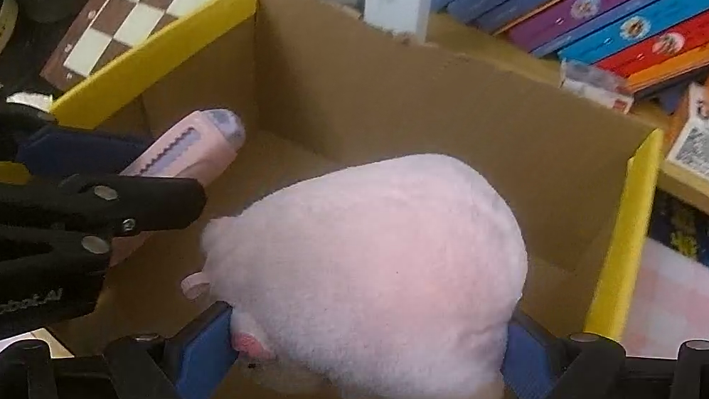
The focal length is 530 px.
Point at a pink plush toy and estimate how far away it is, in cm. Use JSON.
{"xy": [380, 267], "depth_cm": 11.6}
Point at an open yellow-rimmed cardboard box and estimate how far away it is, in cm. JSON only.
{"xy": [422, 82], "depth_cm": 26.9}
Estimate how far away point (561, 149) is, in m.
0.249
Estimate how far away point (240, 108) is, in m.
0.331
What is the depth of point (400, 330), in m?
0.113
